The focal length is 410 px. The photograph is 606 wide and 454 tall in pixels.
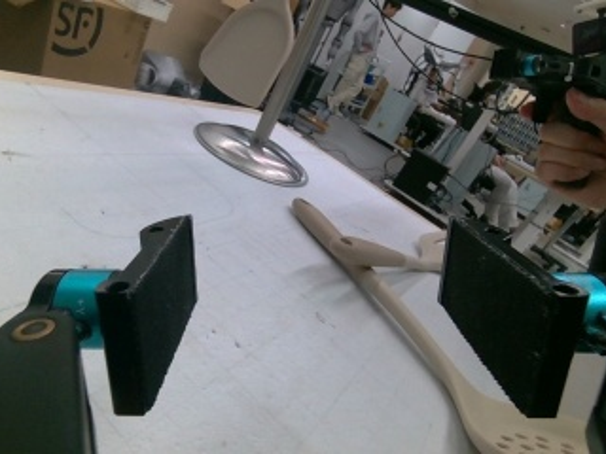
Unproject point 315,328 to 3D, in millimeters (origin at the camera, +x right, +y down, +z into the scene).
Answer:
(7, 64, 263)

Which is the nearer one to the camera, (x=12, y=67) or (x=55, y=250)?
(x=55, y=250)

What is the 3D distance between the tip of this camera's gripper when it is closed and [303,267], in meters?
0.209

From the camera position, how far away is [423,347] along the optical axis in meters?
0.287

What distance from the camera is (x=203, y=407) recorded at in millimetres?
175

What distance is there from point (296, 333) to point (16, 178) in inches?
7.74

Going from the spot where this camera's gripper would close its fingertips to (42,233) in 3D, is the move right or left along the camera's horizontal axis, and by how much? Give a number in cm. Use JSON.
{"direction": "left", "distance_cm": 14.5}

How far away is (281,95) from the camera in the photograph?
46.5 centimetres

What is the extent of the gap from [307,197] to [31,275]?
0.310 metres

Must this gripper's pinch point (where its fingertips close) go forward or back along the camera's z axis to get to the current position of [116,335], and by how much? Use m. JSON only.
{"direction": "back", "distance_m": 0.051}

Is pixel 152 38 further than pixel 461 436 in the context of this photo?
Yes

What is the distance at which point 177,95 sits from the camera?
8.071 ft

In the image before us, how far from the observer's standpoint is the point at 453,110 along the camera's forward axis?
12.169 ft

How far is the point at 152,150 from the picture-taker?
0.373m

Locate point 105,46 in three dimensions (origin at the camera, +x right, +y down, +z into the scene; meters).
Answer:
(-0.845, -0.772, 1.699)

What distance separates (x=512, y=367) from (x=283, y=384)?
14.9 cm

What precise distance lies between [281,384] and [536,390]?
154 mm

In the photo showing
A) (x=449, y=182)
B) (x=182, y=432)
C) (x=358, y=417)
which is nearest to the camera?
(x=182, y=432)

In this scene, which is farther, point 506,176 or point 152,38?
point 506,176

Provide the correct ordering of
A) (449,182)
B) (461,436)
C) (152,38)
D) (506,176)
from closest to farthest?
(461,436), (152,38), (449,182), (506,176)

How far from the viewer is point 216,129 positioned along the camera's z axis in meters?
0.491

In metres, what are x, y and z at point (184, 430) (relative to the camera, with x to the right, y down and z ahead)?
(-0.048, 0.082, 0.162)

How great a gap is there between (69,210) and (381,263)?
0.754 ft

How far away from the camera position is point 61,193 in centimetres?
25.1

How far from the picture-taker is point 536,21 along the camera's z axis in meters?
4.757

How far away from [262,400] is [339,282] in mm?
149

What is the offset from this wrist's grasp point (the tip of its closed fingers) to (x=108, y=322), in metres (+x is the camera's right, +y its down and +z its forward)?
(-0.033, 0.008, -0.051)
